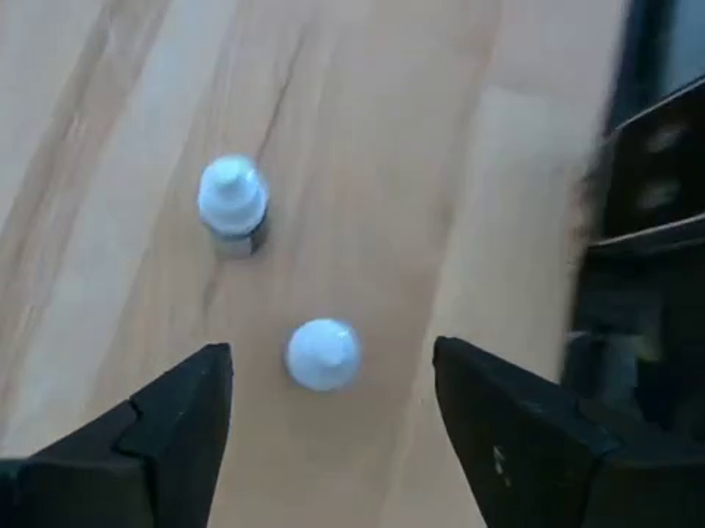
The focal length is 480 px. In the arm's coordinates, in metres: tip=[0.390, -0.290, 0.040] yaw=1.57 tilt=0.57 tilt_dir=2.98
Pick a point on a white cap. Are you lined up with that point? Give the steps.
White cap: at (322, 357)
Spot straight below the gripper: (329, 352)
Error right in the picture ~ -0.002 m
Error up in the picture ~ -0.001 m
Picture right, in the arm's axes = (cos(yaw), sin(yaw)) = (cos(1.57), sin(1.57)) = (0.001, 1.000)
Picture up, in the arm's axes = (-sin(yaw), cos(yaw)) = (-1.000, 0.001)
Move = error right * picture right + error up * picture up = -0.002 * (0.001, 1.000) + (-0.001) * (-1.000, 0.001) = (0.001, -0.002) m
Target = tip + move = (0.390, -0.290) + (0.001, -0.002) = (0.391, -0.292) m
Distance to move = sqrt(0.001**2 + (-0.002)**2) = 0.002 m
Lined up (within 0.02 m)? 0.002 < 0.02, so yes
